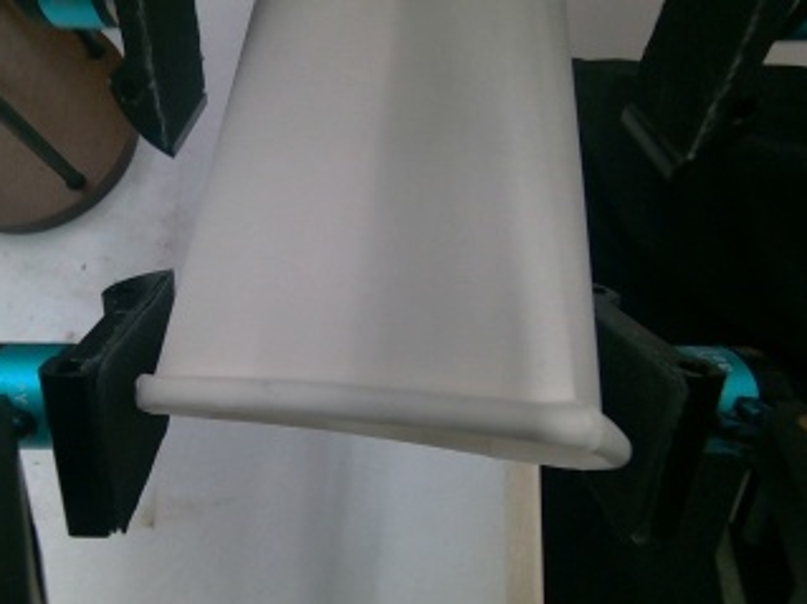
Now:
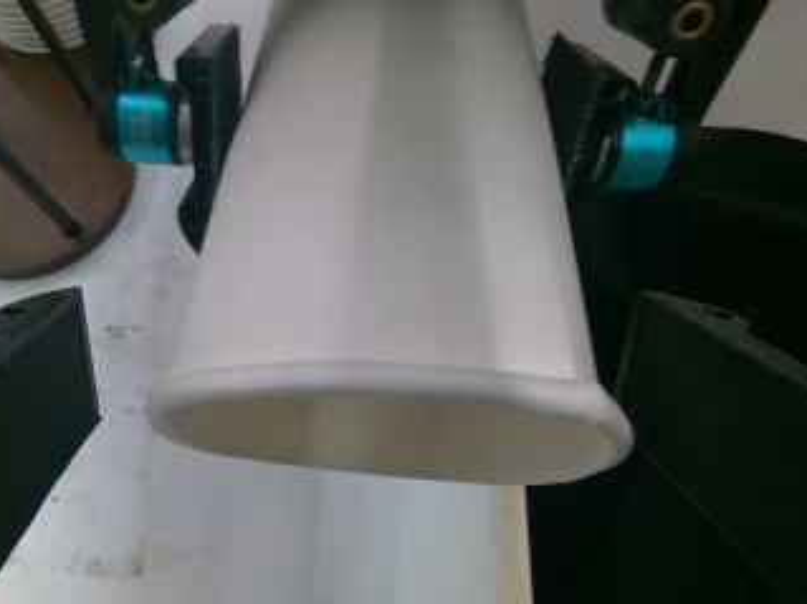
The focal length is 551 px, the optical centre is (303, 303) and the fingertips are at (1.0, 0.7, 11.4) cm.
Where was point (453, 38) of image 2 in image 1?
out of view
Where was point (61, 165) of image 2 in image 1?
[63, 113]
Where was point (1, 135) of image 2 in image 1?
out of view
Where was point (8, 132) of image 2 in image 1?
[7, 78]
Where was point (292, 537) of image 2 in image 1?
[298, 492]
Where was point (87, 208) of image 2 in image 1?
[91, 158]
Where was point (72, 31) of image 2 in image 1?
out of view
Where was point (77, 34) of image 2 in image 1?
out of view
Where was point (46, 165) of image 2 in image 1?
[47, 113]
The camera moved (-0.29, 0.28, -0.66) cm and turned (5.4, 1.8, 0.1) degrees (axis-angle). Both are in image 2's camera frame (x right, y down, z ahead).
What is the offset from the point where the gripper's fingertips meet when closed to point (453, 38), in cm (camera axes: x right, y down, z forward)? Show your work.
Match in image 1: out of view, so can't triangulate
Depth by eye ≈ 8.0 cm
Right of the camera = (x - centre x) × depth / focal length = (453 - 303) × 8.0 / 551 = 2.2 cm
Down from the camera = (y - centre y) × depth / focal length = (38 - 303) × 8.0 / 551 = -3.8 cm
From the fingertips = (right, down, depth) - fingertips = (2.2, -3.8, 8.0) - (1.0, 0.7, 11.4) = (1.2, -4.5, -3.4) cm
Would closing now pinch that exact spot? no
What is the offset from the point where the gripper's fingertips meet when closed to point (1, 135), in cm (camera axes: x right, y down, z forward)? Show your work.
Match in image 1: out of view, so can't triangulate
Depth by eye ≈ 26.3 cm
Right of the camera ≈ -14.6 cm
Down from the camera ≈ -8.1 cm
From the fingertips = (right, down, depth) - fingertips = (-14.6, -8.1, 26.3) - (1.0, 0.7, 11.4) = (-15.6, -8.8, 14.9) cm
Would closing now pinch that exact spot? no
